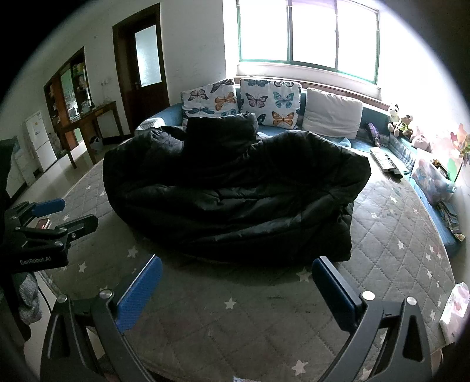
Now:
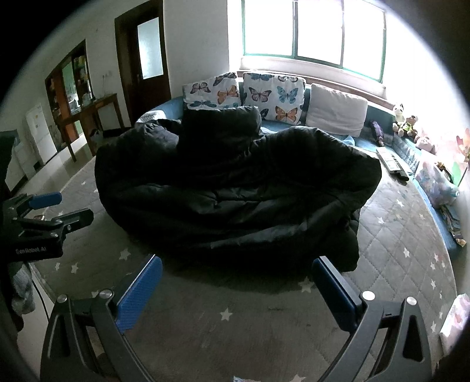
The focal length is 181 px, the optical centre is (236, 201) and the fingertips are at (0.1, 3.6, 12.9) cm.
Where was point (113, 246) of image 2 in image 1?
[119, 245]
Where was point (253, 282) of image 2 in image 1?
[254, 273]
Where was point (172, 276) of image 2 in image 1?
[177, 271]
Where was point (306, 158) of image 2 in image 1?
[301, 159]
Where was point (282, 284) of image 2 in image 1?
[281, 275]
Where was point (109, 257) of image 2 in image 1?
[115, 256]
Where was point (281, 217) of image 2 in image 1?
[279, 213]
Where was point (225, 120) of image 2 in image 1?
[226, 126]
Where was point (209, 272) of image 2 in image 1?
[213, 266]
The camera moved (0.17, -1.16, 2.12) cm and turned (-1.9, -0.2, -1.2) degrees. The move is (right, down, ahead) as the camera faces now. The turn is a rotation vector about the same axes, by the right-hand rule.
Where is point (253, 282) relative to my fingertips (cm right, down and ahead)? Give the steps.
Same point in image 1: (254, 273)
Lens distortion: too large to triangulate
Depth by eye: about 21.1 cm
Right of the camera: about 2.0 cm
Down from the camera: about 10.1 cm
Offset = (right, down, depth) - fingertips = (2.0, 10.1, 21.1) - (0.1, 3.6, 12.9) = (1.9, 6.5, 8.2) cm
Is that point where the fingertips would close? no
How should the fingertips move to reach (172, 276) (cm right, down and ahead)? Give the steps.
Same point in image 1: (177, 271)
Lens distortion: too large to triangulate
Depth by eye: about 21.8 cm
Right of the camera: about -8.6 cm
Down from the camera: about 10.1 cm
Offset = (right, down, depth) - fingertips = (-8.6, 10.1, 21.8) - (0.1, 3.6, 12.9) = (-8.7, 6.5, 8.9) cm
Is that point where the fingertips would close? no
